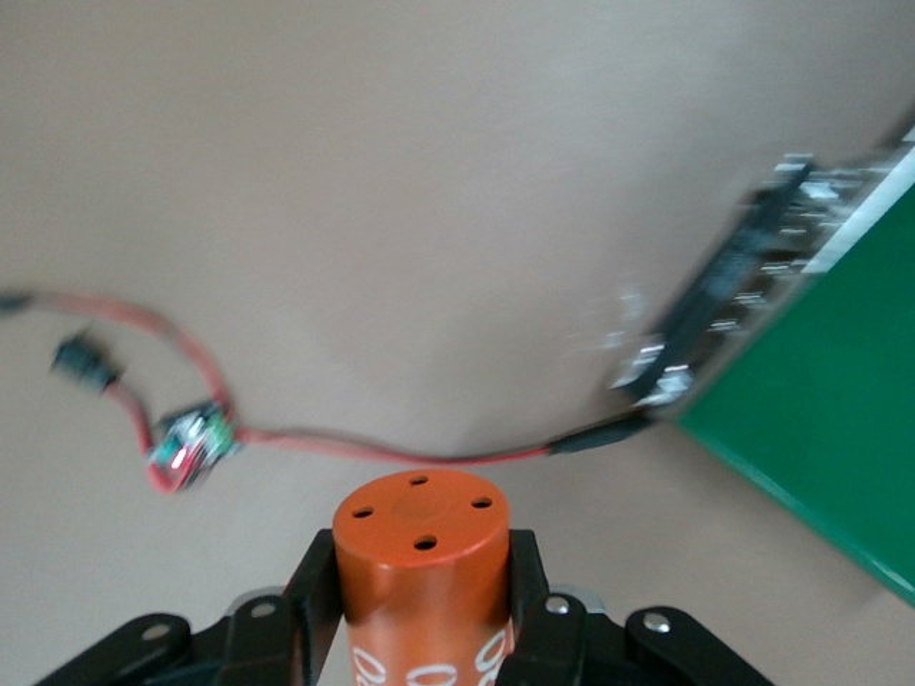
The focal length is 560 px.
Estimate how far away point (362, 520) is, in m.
0.137
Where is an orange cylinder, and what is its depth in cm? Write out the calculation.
Location: (421, 536)
Edges: (340, 579), (507, 576)
Size in pixels = √((507 - 340)² + (579 - 576)²) = 167 px
Real size ≈ 4.0 cm
Depth = focal length · real size / size in pixels = 560 · 4.0 / 167 = 13.4 cm
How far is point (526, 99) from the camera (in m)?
0.273
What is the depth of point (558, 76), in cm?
26.8
